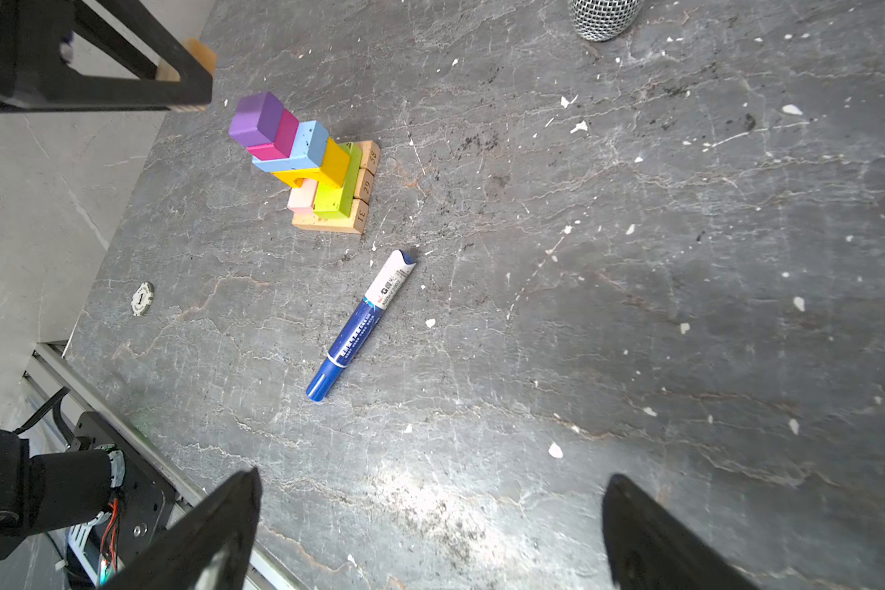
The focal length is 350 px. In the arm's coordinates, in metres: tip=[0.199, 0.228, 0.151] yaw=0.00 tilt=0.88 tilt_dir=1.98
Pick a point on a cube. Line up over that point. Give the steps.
Cube: at (200, 57)
Where the gripper would land: (526, 445)
Offset right in the image ≈ -0.129 m
Offset up in the image ≈ 0.190 m
Image right, in the arm's axes = (cos(yaw), sin(yaw)) = (cos(0.00), sin(0.00)) = (1.000, 0.000)
Image up, in the arm's axes = (-sin(yaw), cos(yaw)) = (0.000, 1.000)
Move = offset right × image right + offset up × image up = -0.129 × (1.000, 0.000) + 0.190 × (0.000, 1.000) = (-0.129, 0.190) m
Goal = tip + move = (0.199, 0.228) + (-0.129, 0.190) = (0.070, 0.418) m
Length of the move = √((-0.129)² + 0.190²) = 0.230 m
Already lined up (within 0.02 m)? 0.230 ≥ 0.02, so no
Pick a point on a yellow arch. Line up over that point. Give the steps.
Yellow arch: at (330, 169)
Where the gripper would land: (526, 445)
Offset right in the image ≈ -0.127 m
Offset up in the image ≈ 0.188 m
Image right, in the arm's axes = (cos(yaw), sin(yaw)) = (cos(0.00), sin(0.00)) = (1.000, 0.000)
Image up, in the arm's axes = (-sin(yaw), cos(yaw)) = (0.000, 1.000)
Move = offset right × image right + offset up × image up = -0.127 × (1.000, 0.000) + 0.188 × (0.000, 1.000) = (-0.127, 0.188) m
Goal = tip + move = (0.199, 0.228) + (-0.127, 0.188) = (0.072, 0.416) m
Length of the move = √((-0.127)² + 0.188²) = 0.227 m
Already lined up (within 0.02 m)? 0.227 ≥ 0.02, so no
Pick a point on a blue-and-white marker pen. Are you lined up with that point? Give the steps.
Blue-and-white marker pen: at (363, 326)
Where the gripper would land: (526, 445)
Offset right in the image ≈ -0.112 m
Offset up in the image ≈ 0.076 m
Image right, in the arm's axes = (cos(yaw), sin(yaw)) = (cos(0.00), sin(0.00)) = (1.000, 0.000)
Image up, in the arm's axes = (-sin(yaw), cos(yaw)) = (0.000, 1.000)
Move = offset right × image right + offset up × image up = -0.112 × (1.000, 0.000) + 0.076 × (0.000, 1.000) = (-0.112, 0.076) m
Goal = tip + move = (0.199, 0.228) + (-0.112, 0.076) = (0.087, 0.304) m
Length of the move = √((-0.112)² + 0.076²) = 0.135 m
Lined up (within 0.02 m)? 0.135 ≥ 0.02, so no
